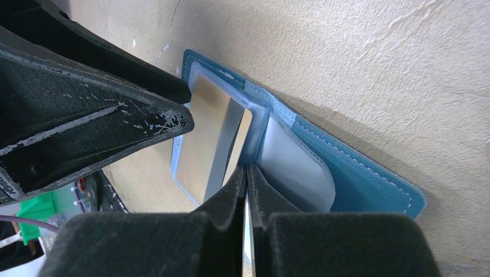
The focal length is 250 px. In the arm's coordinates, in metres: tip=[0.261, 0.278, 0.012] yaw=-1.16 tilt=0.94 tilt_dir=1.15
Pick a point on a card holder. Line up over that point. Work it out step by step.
Card holder: at (371, 190)
Spot straight below the gripper: (253, 165)
Gap right in the picture ≈ 0.070 m
Gap up in the picture ≈ 0.007 m (as if seen from straight overhead; perspective puts the point's pixel below the landing spot)
Picture right, in the arm's axes = (cos(yaw), sin(yaw)) = (cos(-1.16), sin(-1.16)) = (0.399, -0.917)
Picture up, in the arm's axes = (-sin(yaw), cos(yaw)) = (0.917, 0.399)
Move = gap right × picture right + gap up × picture up = 0.070 × (0.399, -0.917) + 0.007 × (0.917, 0.399) = (0.034, -0.061) m
Target = tip + move = (0.261, 0.278) + (0.034, -0.061) = (0.295, 0.217) m
Distance to move = √(0.034² + (-0.061)²) = 0.070 m
Lined up to begin with (within 0.02 m)? 0.070 ≥ 0.02, so no
